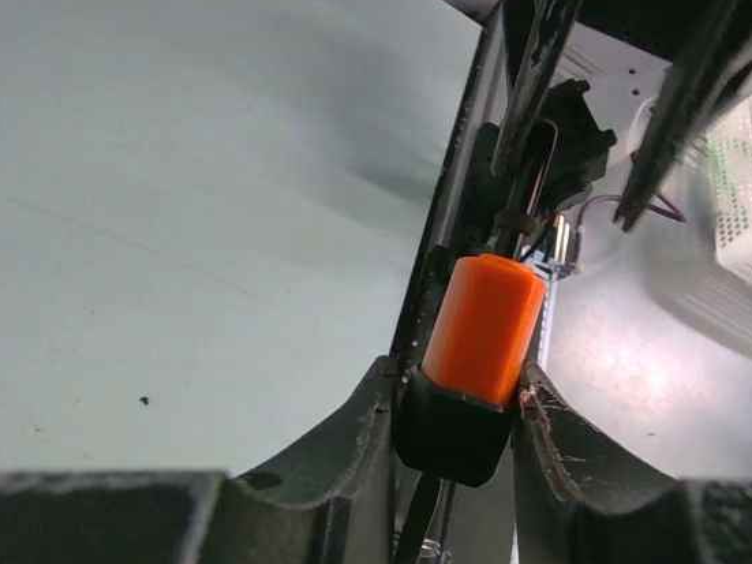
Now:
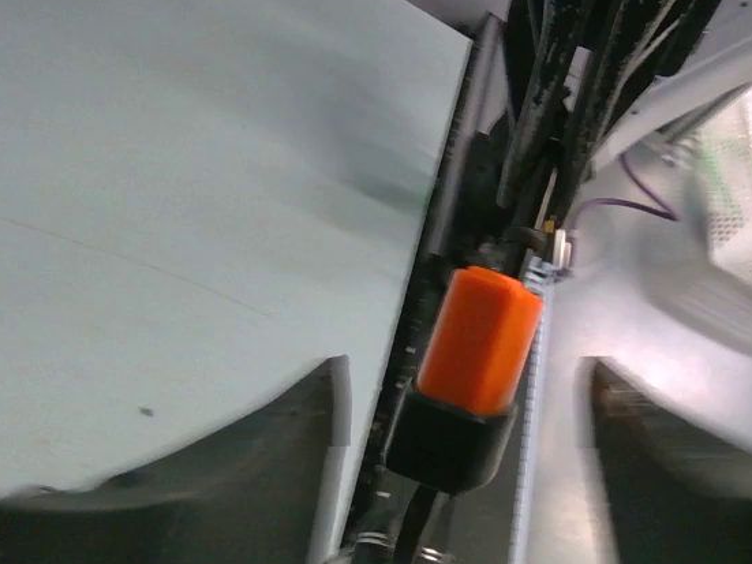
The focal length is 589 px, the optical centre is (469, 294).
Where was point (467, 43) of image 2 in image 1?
[478, 30]
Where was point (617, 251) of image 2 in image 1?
[623, 249]
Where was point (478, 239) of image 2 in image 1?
[485, 233]
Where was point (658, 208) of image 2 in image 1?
[664, 207]
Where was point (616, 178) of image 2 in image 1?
[625, 174]
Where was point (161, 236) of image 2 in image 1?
[163, 219]
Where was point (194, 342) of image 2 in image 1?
[195, 329]
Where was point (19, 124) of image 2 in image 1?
[17, 97]
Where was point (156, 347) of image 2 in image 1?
[155, 334]
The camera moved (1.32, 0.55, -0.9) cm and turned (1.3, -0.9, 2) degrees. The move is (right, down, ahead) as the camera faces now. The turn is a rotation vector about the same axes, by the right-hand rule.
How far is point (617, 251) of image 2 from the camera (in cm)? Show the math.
Same point in image 1: (623, 249)
Lens distortion: small
With the camera's turn undone = (623, 249) rotated by (-1.3, 0.9, -2) degrees = (631, 257)
Parallax in x = 631 - 617 = 14 px
Pixels from centre = 631 - 469 = 162 px
Depth = (focal length * move right - pixels from centre * move ahead) / parallax = (589 * 1.32 - 162 * (-0.9)) / 14 = (777.48 - (-145.8)) / 14 = 923.28 / 14 = 65.9 cm
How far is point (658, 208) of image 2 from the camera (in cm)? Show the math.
Same point in image 1: (664, 207)
Lens distortion: small
With the camera's turn undone = (664, 207) rotated by (-1.3, 0.9, -2) degrees = (671, 213)
Parallax in x = 671 - 658 = 13 px
Pixels from centre = 671 - 469 = 202 px
Depth = (focal length * move right - pixels from centre * move ahead) / parallax = (589 * 1.32 - 202 * (-0.9)) / 13 = (777.48 - (-181.8)) / 13 = 959.28 / 13 = 73.8 cm
